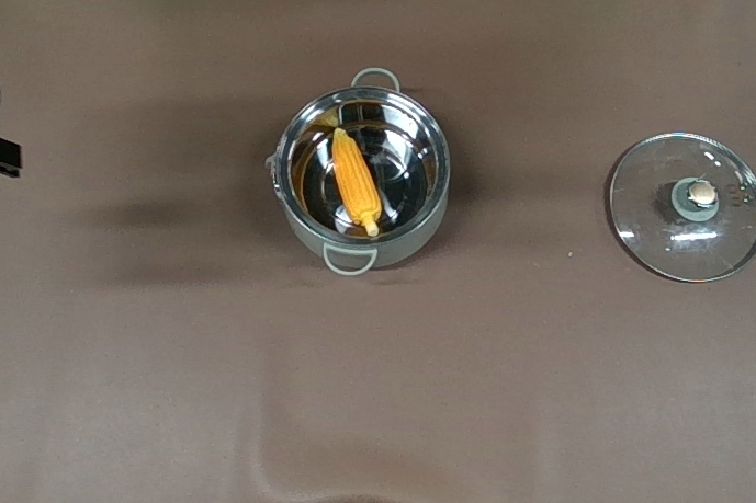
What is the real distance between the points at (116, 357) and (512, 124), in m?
0.704
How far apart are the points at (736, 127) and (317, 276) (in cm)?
70.8
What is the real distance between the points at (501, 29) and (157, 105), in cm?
59.2
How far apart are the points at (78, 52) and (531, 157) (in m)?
0.780
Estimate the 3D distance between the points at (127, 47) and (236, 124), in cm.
24.3
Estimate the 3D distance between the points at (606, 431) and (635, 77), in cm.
56.2
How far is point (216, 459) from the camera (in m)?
0.993
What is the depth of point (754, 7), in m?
1.217
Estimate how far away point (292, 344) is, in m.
1.044
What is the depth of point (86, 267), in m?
1.089
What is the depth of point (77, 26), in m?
1.237
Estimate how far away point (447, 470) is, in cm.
97.7
